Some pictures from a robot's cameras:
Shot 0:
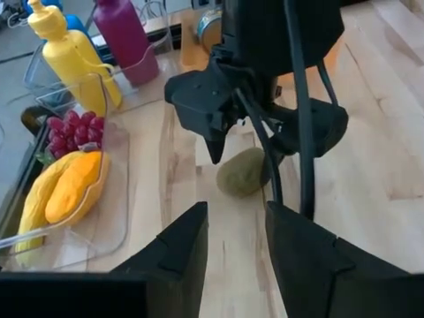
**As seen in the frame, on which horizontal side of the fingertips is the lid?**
Left.

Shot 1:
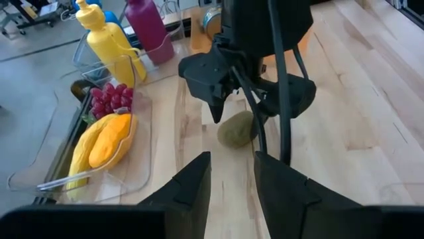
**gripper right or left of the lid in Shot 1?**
Right.

